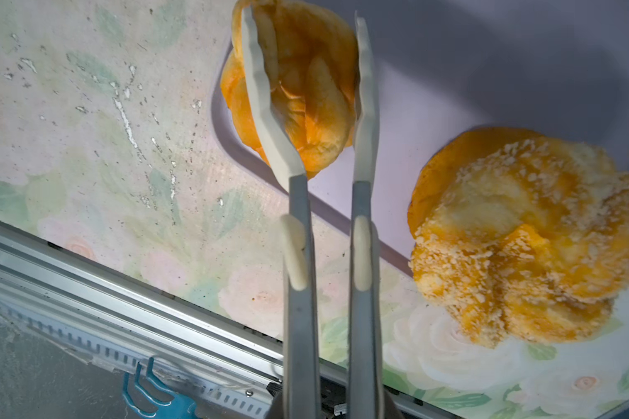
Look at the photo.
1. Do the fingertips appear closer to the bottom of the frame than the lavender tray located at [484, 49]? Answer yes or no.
Yes.
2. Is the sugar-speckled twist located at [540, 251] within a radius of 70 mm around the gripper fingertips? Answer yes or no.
no
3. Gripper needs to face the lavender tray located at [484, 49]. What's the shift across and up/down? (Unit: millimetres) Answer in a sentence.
Go 96 mm to the right and 110 mm up.
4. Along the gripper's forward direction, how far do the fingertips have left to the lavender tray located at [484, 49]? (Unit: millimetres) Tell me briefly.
138 mm or so.
